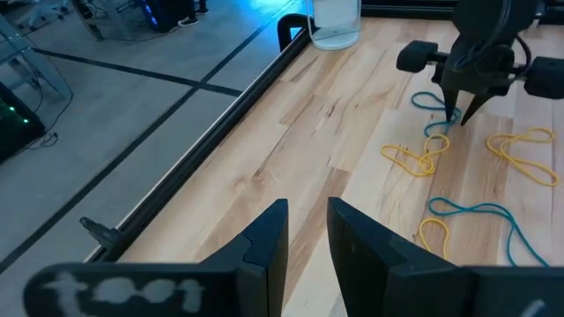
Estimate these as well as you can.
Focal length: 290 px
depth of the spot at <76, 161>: 185.9 cm
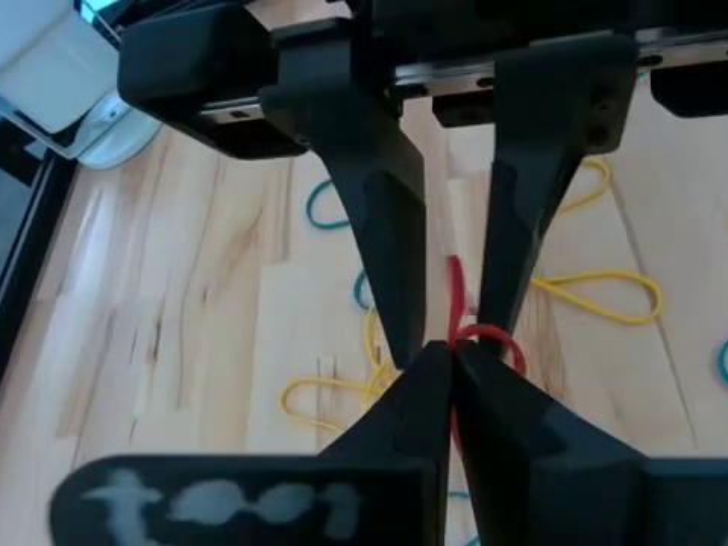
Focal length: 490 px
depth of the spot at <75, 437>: 33.6 cm
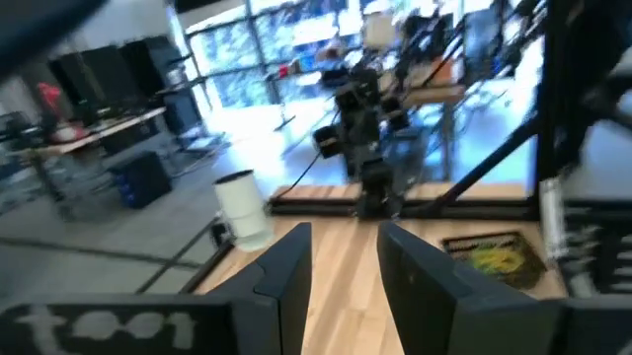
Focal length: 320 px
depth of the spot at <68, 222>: 334.6 cm
